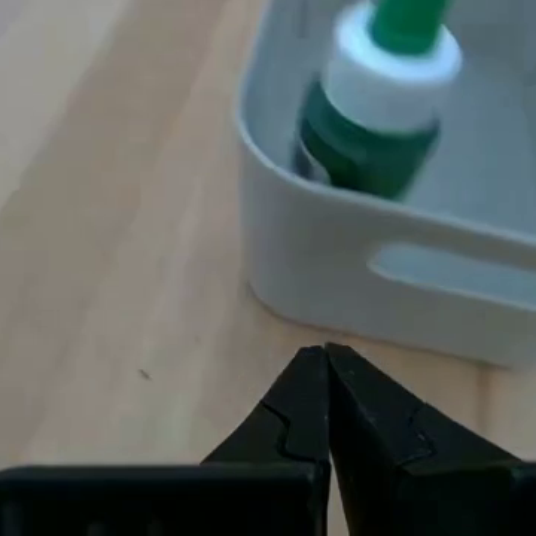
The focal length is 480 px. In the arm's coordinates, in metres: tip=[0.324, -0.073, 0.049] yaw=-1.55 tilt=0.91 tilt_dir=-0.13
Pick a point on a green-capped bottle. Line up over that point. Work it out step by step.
Green-capped bottle: at (368, 131)
Going straight down, the gripper lands at: (270, 426)
Gap right in the picture ~ 0.006 m
Gap up in the picture ~ 0.045 m
Picture right, in the arm's axes = (cos(yaw), sin(yaw)) = (cos(-1.55), sin(-1.55)) = (0.021, -1.000)
Picture up, in the arm's axes = (-sin(yaw), cos(yaw)) = (1.000, 0.021)
Move = gap right * picture right + gap up * picture up = 0.006 * (0.021, -1.000) + 0.045 * (1.000, 0.021) = (0.045, -0.005) m
New position = tip + move = (0.324, -0.073) + (0.045, -0.005) = (0.369, -0.078) m
Length of the move = sqrt(0.045**2 + (-0.005)**2) = 0.045 m
Lined up before the move (within 0.02 m)? 0.045 >= 0.02, so no
